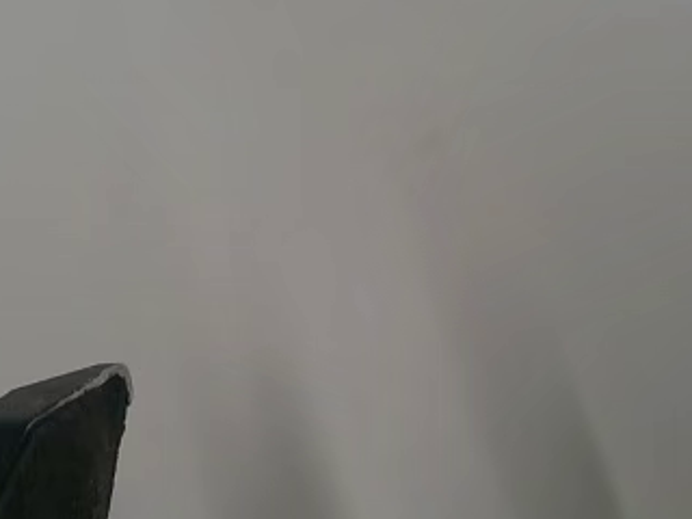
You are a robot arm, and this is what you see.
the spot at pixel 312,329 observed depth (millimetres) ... 149
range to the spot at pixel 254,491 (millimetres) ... 141
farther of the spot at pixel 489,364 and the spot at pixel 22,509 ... spot at pixel 489,364
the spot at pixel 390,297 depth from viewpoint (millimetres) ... 148
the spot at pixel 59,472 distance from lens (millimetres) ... 76
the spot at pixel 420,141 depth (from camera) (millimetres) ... 156
